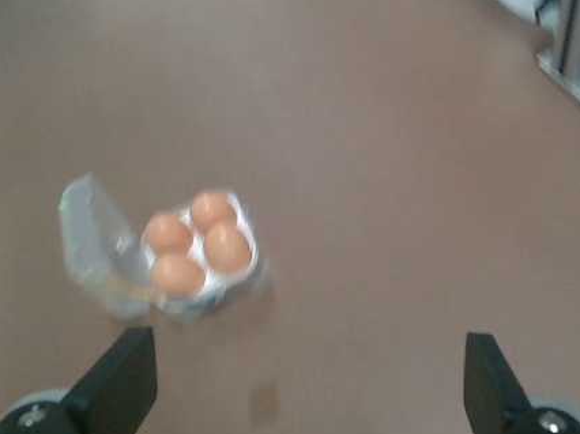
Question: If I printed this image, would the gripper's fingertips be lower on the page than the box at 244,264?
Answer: yes

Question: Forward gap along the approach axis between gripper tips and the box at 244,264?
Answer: 11.6 inches

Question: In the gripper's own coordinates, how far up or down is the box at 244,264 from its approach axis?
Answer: 2.9 inches down

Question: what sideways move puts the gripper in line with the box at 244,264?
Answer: 3.1 inches to the left

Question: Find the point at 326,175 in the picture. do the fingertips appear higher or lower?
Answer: lower

